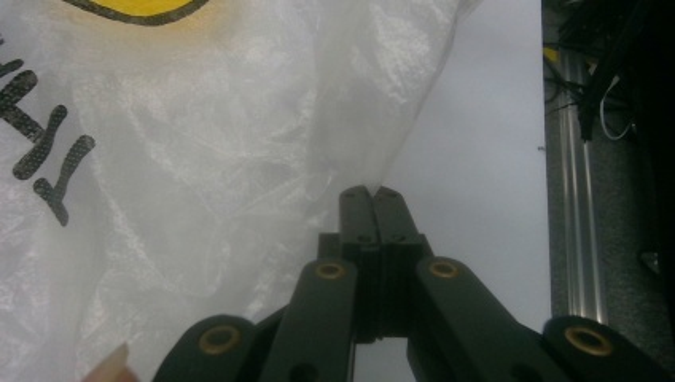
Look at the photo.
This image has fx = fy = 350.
depth check: point x=177, y=218 beyond point x=21, y=21?
=> no
Where along the depth axis is point x=134, y=209, counting from the camera? Report lengths in m. Tell me briefly.
=> Measured from the camera, point x=134, y=209 is 0.121 meters away.
Depth estimate for point x=328, y=35, please. Report lengths in m. Tell me briefly.
=> The camera is separated from point x=328, y=35 by 0.161 meters.
Can you tell if point x=491, y=268 is more than 0.06 meters away from the camera?
=> yes
Distance from point x=328, y=35 to point x=629, y=188? Report lengths in m. Tell me briefly.
=> The straight-line distance between point x=629, y=188 and point x=328, y=35 is 1.132 meters.
